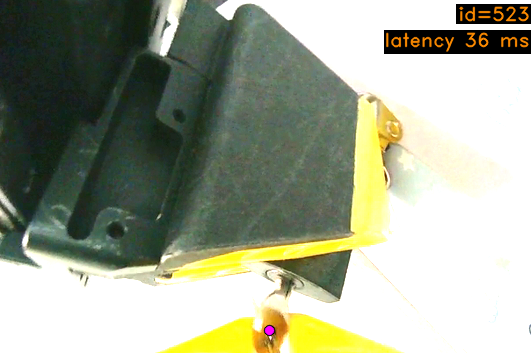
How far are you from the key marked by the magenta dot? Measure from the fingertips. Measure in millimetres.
10

